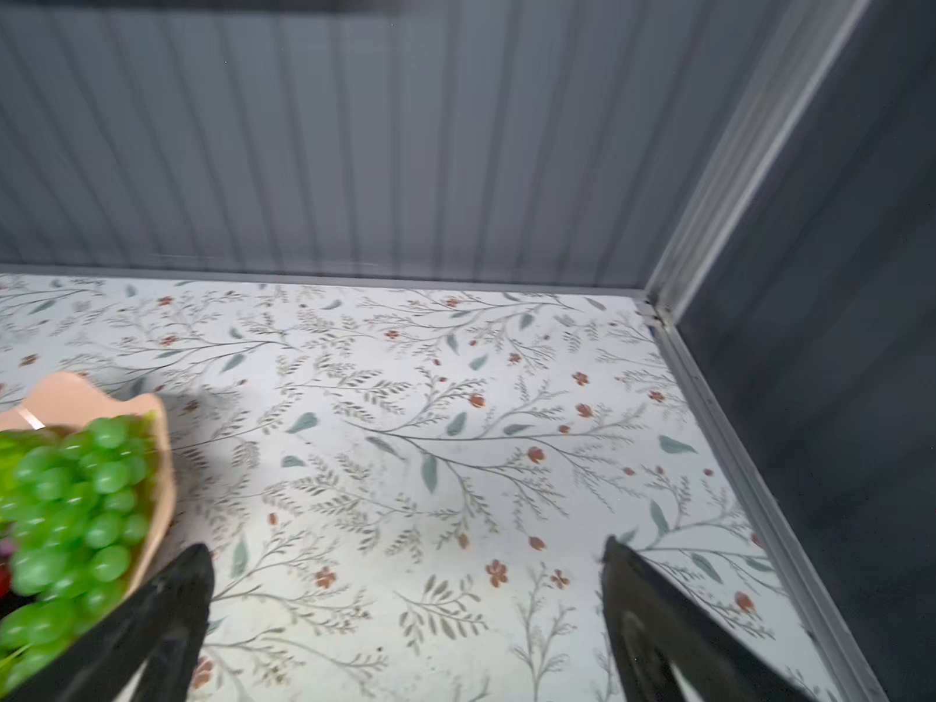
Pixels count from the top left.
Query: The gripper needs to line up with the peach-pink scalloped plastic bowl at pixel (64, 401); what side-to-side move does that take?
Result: 29.0 cm left
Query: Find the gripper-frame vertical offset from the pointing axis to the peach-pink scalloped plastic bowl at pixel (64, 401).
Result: 10.6 cm down
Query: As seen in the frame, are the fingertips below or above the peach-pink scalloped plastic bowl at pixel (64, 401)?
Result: below
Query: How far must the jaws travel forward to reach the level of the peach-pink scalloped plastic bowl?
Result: about 22.0 cm
